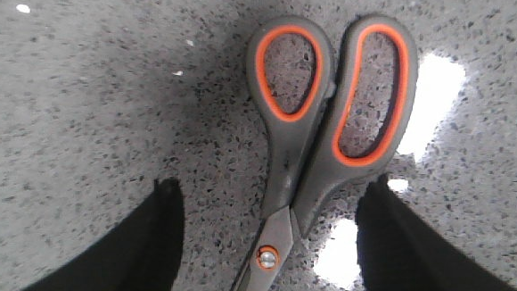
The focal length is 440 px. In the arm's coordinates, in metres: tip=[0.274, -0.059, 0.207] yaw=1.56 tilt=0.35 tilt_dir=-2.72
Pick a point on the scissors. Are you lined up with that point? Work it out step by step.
Scissors: pixel (331, 101)
Going straight down, the gripper lands at: (294, 154)
Gap right in the image ~ 0.015 m
Gap up in the image ~ 0.024 m
Image right, in the arm's axes = (cos(yaw), sin(yaw)) = (cos(1.56), sin(1.56)) = (0.011, 1.000)
Image up, in the arm's axes = (-sin(yaw), cos(yaw)) = (-1.000, 0.011)
Move = gap right * image right + gap up * image up = 0.015 * (0.011, 1.000) + 0.024 * (-1.000, 0.011) = (-0.024, 0.015) m
Target = tip + move = (0.274, -0.059) + (-0.024, 0.015) = (0.250, -0.044) m
Distance to move = sqrt((-0.024)**2 + 0.015**2) = 0.028 m
Lined up (within 0.02 m)? 0.028 >= 0.02, so no
